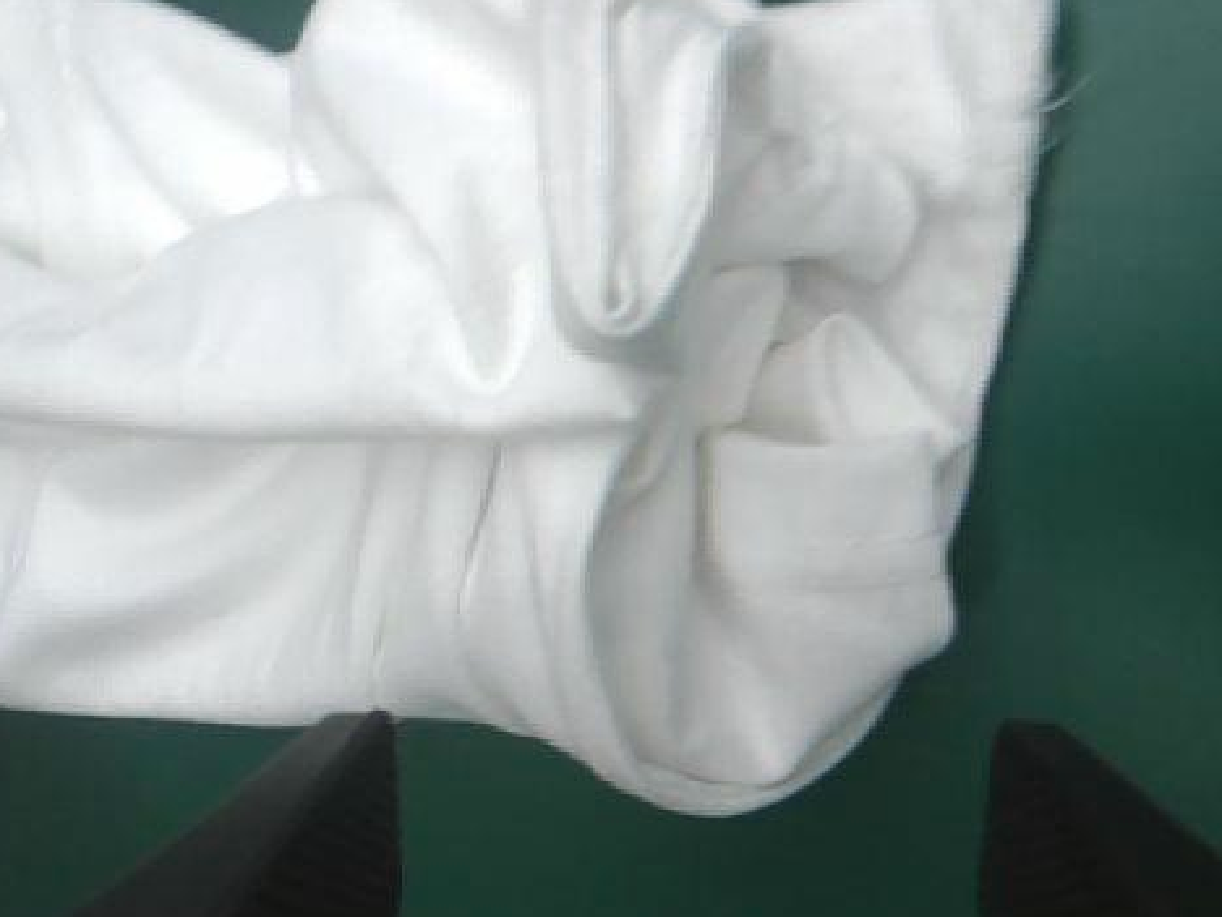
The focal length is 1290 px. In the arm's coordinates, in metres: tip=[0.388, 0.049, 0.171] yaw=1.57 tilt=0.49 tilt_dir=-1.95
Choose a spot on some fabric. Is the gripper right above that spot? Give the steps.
Fabric: at (502, 353)
Where the gripper would land: (920, 606)
Offset right in the image ~ -0.048 m
Offset up in the image ~ 0.037 m
Image right, in the arm's axes = (cos(yaw), sin(yaw)) = (cos(1.57), sin(1.57)) = (0.001, 1.000)
Image up, in the arm's axes = (-sin(yaw), cos(yaw)) = (-1.000, 0.001)
Move = offset right * image right + offset up * image up = -0.048 * (0.001, 1.000) + 0.037 * (-1.000, 0.001) = (-0.037, -0.048) m
New position = tip + move = (0.388, 0.049) + (-0.037, -0.048) = (0.351, 0.001) m
Length of the move = sqrt((-0.037)**2 + (-0.048)**2) = 0.061 m
Lined up (within 0.02 m)? 0.061 >= 0.02, so no
